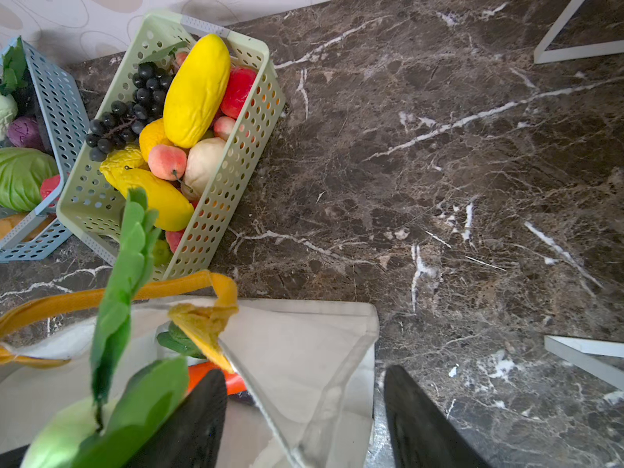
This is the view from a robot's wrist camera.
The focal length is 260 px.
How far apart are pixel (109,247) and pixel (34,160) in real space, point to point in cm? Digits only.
23.4
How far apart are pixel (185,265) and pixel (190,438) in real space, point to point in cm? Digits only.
27.7
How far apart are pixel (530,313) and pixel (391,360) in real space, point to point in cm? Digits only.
14.8
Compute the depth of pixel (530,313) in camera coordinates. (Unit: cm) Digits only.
27.2
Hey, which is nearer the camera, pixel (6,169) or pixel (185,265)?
pixel (185,265)
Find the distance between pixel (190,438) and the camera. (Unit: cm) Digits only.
6.7
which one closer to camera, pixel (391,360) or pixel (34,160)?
pixel (391,360)
